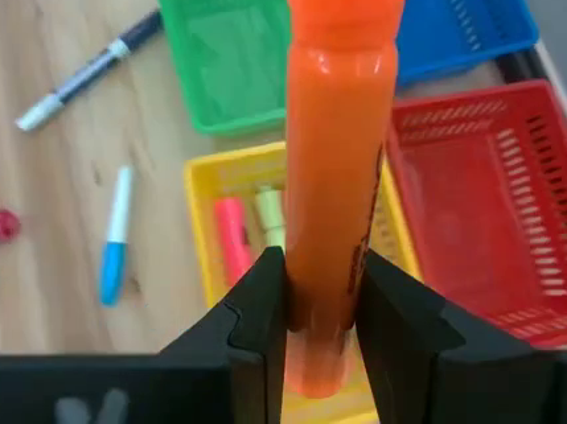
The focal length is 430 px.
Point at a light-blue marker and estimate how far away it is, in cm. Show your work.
Location: (113, 267)
Opposite edges: (108, 306), (125, 167)
Apparent span = √((125 - 108)² + (306 - 167)²) = 140 px
Physical span ≈ 8.9 cm
Depth = focal length · physical span / apparent span = 430 · 8.9 / 140 = 27.3 cm
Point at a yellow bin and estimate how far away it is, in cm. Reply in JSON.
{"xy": [230, 173], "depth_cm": 25.2}
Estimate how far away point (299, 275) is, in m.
0.085
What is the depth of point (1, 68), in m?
0.297
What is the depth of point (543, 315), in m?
0.272
